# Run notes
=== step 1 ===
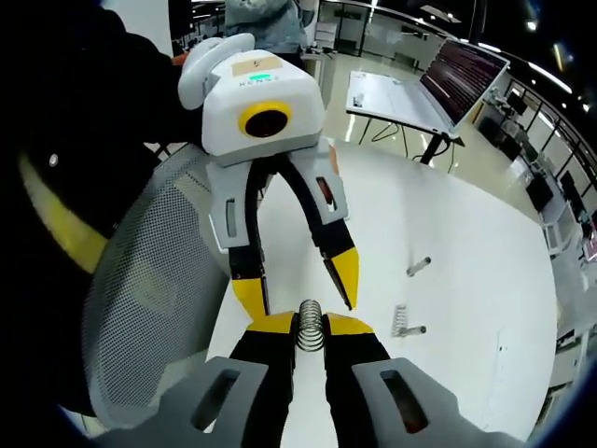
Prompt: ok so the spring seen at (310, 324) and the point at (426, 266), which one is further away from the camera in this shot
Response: The point at (426, 266), by depth.

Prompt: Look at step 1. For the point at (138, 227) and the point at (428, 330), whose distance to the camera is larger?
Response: The point at (428, 330), by depth.

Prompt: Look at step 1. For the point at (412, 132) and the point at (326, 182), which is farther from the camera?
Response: The point at (412, 132) is further away.

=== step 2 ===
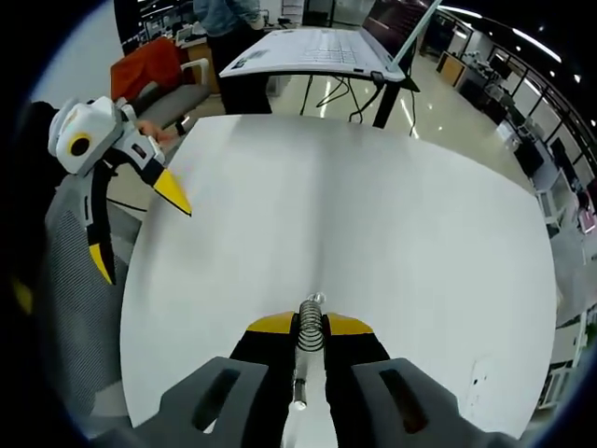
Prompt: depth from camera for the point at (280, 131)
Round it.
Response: About 0.33 metres from the camera.

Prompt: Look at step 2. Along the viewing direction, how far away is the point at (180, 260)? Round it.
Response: Somewhere near 0.22 metres.

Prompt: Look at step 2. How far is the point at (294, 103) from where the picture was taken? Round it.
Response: 1.61 metres, roughly.

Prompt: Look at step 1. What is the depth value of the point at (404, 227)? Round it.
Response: The point at (404, 227) sits about 0.35 metres away.

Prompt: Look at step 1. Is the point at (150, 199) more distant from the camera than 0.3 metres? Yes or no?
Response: no

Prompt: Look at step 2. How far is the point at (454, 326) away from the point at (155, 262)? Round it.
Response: It's about 0.44 metres.

